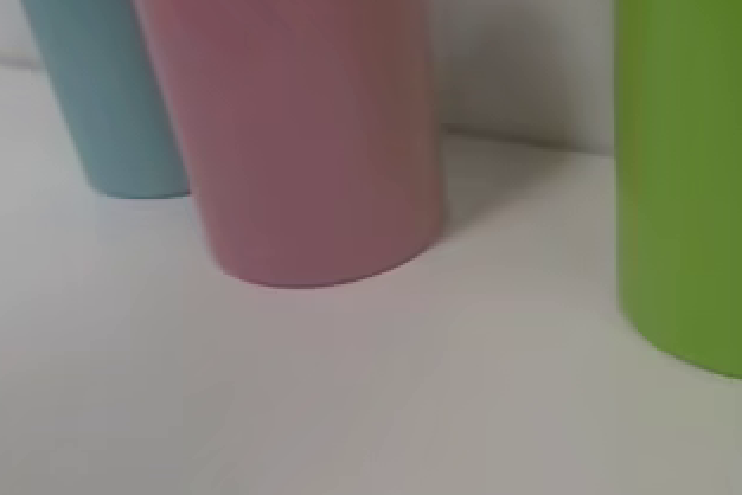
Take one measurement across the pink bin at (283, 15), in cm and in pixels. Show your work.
Real size ≈ 14.0 cm
Opposite edges: (154, 62), (428, 34)
Apparent size = √((428 − 154)² + (62 − 34)²) = 275 px
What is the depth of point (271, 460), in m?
0.411
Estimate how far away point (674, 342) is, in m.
0.430
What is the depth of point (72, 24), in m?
0.563
